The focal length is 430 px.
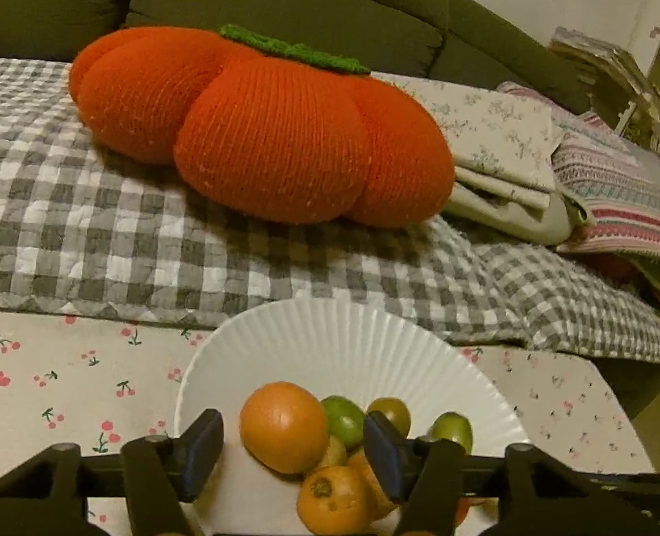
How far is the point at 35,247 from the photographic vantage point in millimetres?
218

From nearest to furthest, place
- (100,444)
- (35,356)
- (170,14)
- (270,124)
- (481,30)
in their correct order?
(100,444) < (35,356) < (270,124) < (170,14) < (481,30)

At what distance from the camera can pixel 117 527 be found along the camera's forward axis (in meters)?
0.141

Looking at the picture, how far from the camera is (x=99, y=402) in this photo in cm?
19.2

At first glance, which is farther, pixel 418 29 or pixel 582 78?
pixel 582 78

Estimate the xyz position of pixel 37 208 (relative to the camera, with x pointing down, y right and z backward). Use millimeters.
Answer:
(-45, -187, -225)

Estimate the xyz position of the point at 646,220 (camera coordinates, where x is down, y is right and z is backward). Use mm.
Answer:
(-98, 531, -563)

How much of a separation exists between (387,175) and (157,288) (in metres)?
0.177

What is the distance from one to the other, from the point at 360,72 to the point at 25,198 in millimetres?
304

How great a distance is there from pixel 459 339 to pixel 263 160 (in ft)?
0.709

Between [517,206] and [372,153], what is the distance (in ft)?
1.058

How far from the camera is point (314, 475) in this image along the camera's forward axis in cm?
17.4

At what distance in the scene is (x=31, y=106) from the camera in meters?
0.331

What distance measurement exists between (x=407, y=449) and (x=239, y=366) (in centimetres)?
12.8

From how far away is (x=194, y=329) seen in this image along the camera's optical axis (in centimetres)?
26.2

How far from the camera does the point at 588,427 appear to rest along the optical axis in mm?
338

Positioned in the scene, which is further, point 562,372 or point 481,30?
point 481,30

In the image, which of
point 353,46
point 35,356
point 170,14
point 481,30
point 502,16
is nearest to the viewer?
point 35,356

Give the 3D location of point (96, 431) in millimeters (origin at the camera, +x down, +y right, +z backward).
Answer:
(80, -117, -178)

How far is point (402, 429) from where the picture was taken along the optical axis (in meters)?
0.229

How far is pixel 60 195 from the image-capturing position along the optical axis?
23.8 centimetres

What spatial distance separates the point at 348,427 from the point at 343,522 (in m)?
0.062

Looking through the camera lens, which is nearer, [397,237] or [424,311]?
[424,311]
